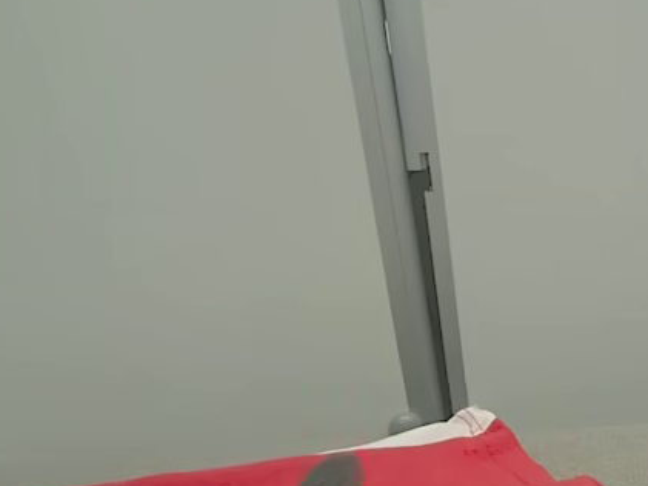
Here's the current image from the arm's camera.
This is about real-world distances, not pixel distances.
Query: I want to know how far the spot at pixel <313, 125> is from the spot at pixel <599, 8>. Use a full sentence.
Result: The spot at pixel <313, 125> and the spot at pixel <599, 8> sit about 27.1cm from each other.
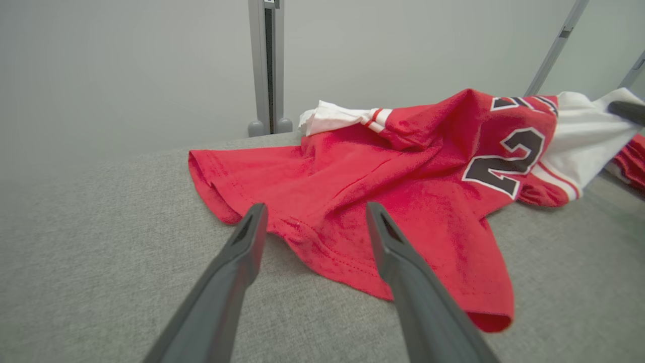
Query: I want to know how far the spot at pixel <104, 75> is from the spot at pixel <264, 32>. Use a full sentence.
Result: The spot at pixel <104, 75> and the spot at pixel <264, 32> sit about 30.4cm from each other.
